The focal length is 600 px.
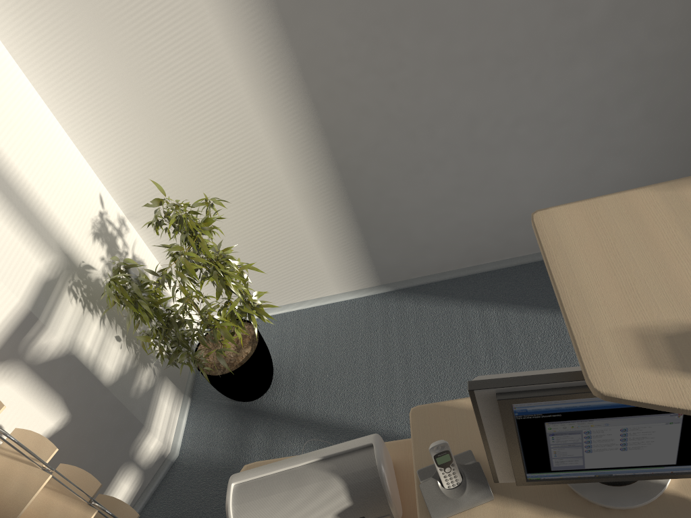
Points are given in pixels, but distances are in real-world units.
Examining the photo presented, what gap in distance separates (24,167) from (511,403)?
2.01m

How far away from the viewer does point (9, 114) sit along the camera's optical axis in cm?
224

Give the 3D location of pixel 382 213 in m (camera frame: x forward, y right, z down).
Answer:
(2.84, 0.18, -0.22)

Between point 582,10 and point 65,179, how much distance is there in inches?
83.8

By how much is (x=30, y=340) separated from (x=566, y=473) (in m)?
1.83

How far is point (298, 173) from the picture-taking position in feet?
8.82

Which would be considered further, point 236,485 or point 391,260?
point 391,260

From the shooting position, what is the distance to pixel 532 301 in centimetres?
284

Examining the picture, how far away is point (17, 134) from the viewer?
226cm

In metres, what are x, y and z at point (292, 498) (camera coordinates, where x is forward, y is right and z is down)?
(1.52, -0.13, 0.61)

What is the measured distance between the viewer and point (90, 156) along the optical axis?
8.63 feet

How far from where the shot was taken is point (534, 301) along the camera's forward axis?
9.31 feet

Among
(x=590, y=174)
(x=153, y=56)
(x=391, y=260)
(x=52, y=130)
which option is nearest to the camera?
(x=153, y=56)

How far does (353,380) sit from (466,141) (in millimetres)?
1207

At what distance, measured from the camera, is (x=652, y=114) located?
2.48m

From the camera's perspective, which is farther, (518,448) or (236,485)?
(236,485)

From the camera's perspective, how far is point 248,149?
2603mm

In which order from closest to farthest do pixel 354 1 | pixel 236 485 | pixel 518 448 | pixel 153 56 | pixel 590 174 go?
pixel 518 448 < pixel 236 485 < pixel 354 1 < pixel 153 56 < pixel 590 174

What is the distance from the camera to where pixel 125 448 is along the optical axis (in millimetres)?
2576

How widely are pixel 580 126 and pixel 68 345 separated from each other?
2.24 metres

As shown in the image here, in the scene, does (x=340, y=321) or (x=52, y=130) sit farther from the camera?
(x=340, y=321)

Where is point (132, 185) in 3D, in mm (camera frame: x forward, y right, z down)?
(2738, -974, -338)

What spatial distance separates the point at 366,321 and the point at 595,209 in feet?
6.71
